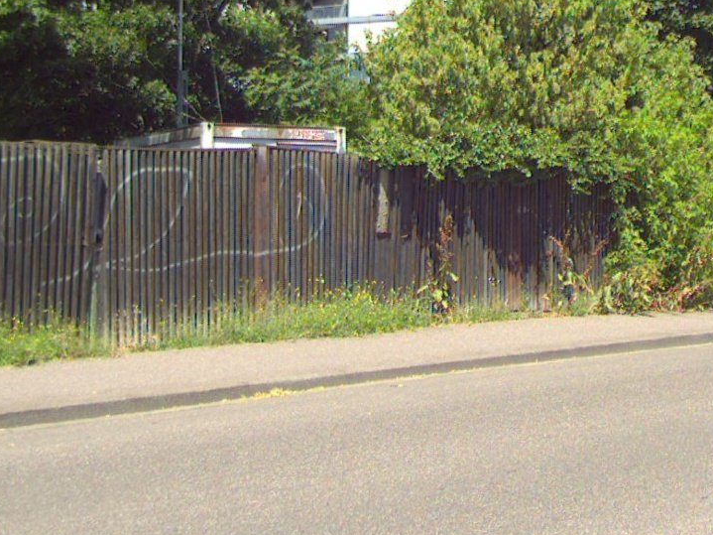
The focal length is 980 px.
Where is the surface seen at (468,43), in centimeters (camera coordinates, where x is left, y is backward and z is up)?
(-190, -1634, 367)

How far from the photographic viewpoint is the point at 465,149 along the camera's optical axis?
41.2 feet

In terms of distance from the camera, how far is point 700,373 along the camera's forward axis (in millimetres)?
8884

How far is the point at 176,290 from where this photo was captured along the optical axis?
34.7 feet

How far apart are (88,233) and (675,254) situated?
8387 mm

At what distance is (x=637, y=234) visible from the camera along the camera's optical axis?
48.1 feet

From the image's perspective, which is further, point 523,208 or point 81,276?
point 523,208

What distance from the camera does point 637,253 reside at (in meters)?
14.4

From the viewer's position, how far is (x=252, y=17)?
35876mm

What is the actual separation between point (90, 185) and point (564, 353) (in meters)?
5.11

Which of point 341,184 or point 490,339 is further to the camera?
point 341,184

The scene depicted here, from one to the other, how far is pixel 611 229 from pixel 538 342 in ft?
16.6

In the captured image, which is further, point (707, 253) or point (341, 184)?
point (707, 253)

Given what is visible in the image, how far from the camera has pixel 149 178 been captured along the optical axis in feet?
33.8

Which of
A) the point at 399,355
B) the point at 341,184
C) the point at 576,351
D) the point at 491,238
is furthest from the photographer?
the point at 491,238

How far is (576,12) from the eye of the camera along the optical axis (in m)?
18.4

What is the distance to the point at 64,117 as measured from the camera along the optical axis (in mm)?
32737

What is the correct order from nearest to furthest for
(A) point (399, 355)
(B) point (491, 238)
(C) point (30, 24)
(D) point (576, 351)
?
(A) point (399, 355) < (D) point (576, 351) < (B) point (491, 238) < (C) point (30, 24)

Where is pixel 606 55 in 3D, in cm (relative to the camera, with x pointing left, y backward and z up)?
(-444, -1699, 361)

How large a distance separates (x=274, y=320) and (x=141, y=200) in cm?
198

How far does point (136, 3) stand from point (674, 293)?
1881 centimetres

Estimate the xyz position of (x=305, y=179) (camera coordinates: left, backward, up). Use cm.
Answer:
(59, -1141, 100)

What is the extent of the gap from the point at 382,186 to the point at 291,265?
1.57 meters
